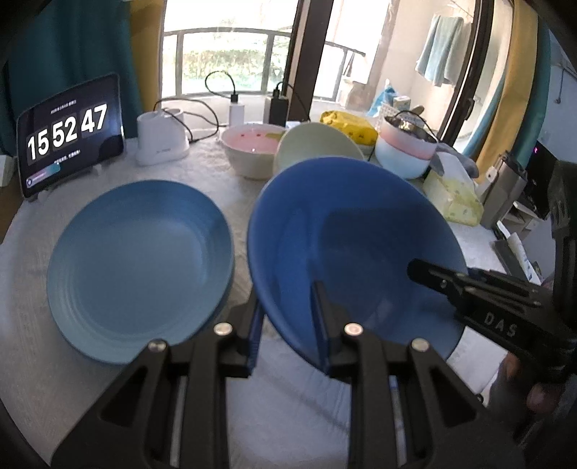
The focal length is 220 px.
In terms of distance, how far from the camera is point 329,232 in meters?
0.18

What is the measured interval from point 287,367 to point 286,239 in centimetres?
10.1

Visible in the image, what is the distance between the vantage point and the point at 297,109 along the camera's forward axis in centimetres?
52.4

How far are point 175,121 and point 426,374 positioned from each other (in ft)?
1.42

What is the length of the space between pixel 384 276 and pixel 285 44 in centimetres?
205.9

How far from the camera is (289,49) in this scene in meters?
0.43

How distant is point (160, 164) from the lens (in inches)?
12.25

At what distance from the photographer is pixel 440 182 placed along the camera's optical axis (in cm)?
31.8

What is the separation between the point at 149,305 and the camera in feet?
0.52

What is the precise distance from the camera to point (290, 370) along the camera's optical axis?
0.15 metres

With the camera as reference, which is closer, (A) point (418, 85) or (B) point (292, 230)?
(B) point (292, 230)

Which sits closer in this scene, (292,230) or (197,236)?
(292,230)

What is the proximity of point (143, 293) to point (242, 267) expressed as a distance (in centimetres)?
10.0

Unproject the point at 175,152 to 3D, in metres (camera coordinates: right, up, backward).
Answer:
(-0.191, 0.136, -0.326)

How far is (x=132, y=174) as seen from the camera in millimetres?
282

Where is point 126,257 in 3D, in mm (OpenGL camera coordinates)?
(-166, -25, -183)

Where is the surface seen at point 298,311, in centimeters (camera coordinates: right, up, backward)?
(0.7, -5.1, -13.7)

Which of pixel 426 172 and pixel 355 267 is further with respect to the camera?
pixel 426 172

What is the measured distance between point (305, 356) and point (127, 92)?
472 mm

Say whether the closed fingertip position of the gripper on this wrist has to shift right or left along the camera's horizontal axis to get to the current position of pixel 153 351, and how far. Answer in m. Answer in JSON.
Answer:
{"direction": "left", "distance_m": 0.048}

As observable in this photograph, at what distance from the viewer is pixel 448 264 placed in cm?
14.3

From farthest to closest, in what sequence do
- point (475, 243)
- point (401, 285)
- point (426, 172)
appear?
point (426, 172), point (475, 243), point (401, 285)

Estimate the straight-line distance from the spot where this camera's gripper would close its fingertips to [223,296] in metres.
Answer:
0.05

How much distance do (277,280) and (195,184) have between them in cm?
22.0

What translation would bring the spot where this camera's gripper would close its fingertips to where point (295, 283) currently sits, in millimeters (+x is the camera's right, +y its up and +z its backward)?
(6, 0, -21)

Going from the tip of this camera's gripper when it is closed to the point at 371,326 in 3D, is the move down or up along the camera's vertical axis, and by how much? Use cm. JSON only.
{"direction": "down", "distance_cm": 3.8}

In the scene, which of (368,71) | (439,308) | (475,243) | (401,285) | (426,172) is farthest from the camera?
(368,71)
